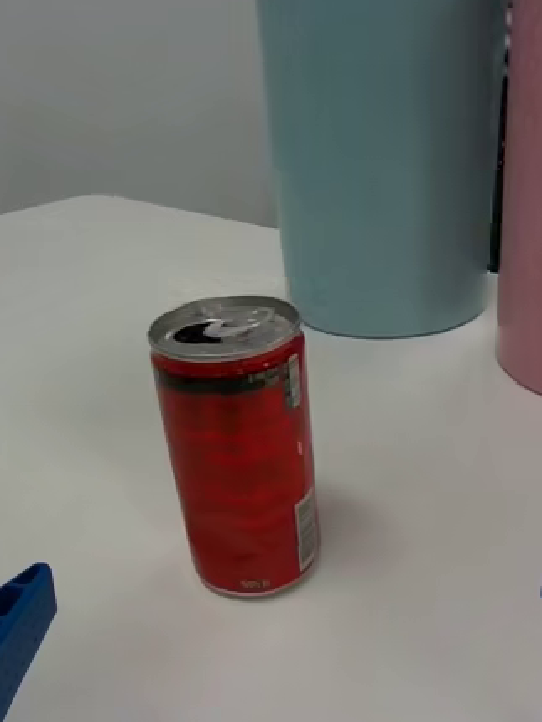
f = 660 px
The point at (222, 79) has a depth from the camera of 172.9cm.
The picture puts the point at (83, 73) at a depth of 148.2cm.
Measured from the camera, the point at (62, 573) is 27.0cm away.
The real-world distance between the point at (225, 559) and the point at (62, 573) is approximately 7.8cm.
